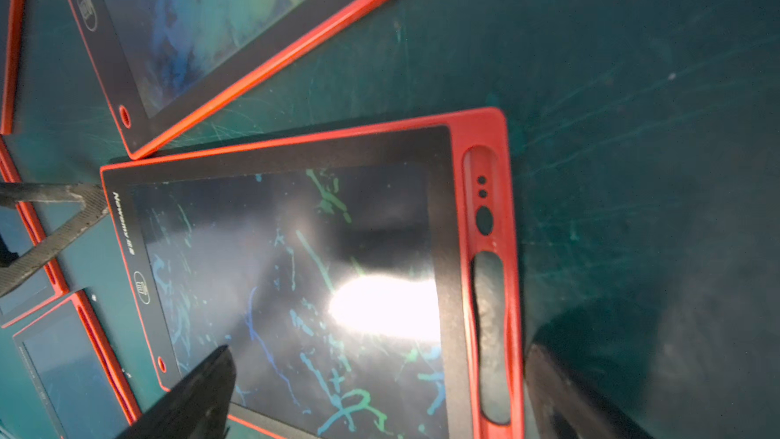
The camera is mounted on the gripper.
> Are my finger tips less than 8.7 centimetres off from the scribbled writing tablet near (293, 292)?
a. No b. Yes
b.
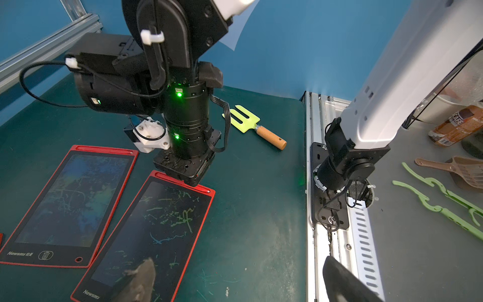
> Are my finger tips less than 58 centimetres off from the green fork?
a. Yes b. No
a.
